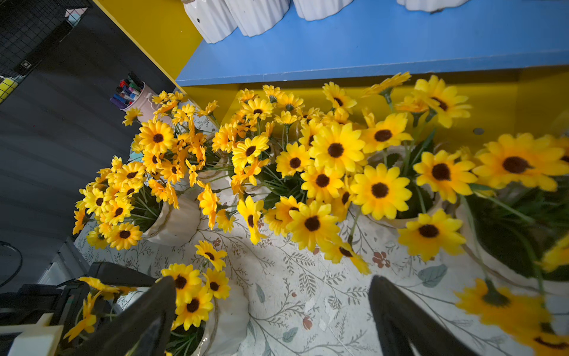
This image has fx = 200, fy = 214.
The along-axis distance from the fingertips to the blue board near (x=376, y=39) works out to 17.9 cm.
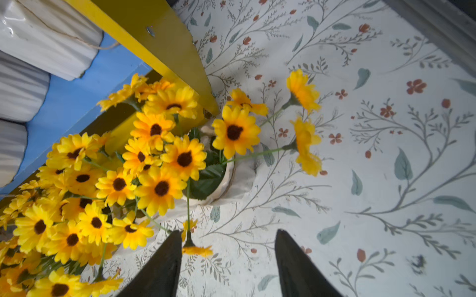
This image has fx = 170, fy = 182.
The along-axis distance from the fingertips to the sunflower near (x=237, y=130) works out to 5.1 cm.
